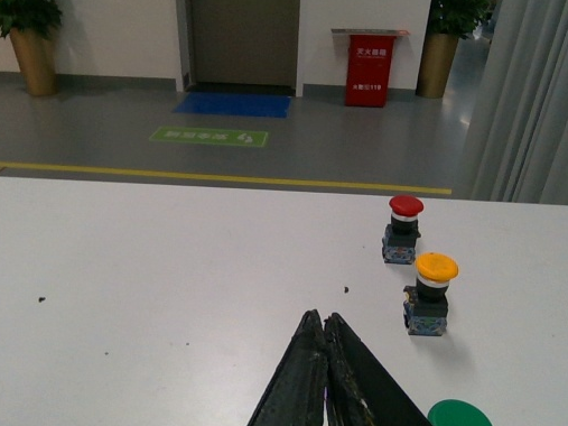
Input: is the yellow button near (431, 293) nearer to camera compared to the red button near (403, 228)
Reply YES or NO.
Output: YES
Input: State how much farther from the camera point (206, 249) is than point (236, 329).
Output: About 11.5 cm
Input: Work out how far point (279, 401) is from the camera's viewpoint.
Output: About 7.0 cm
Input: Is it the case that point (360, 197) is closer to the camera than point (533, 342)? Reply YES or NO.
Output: NO
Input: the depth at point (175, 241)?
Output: About 54.9 cm
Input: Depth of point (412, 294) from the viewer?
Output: About 41.2 cm
